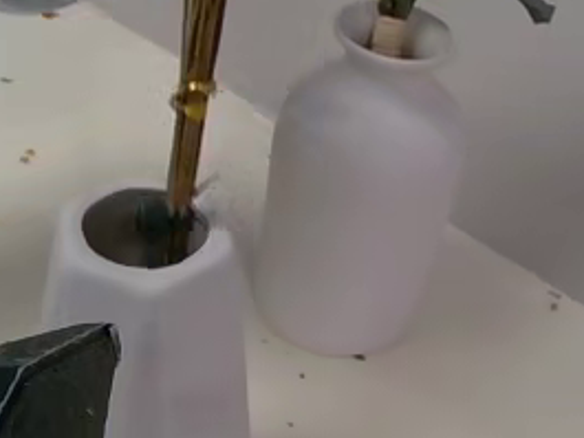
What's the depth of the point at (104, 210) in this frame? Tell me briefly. Roughly 23 cm from the viewpoint.
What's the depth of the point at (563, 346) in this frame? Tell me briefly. Roughly 42 cm from the viewpoint.
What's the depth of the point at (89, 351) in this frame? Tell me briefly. Roughly 10 cm from the viewpoint.
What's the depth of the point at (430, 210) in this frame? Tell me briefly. Roughly 36 cm from the viewpoint.
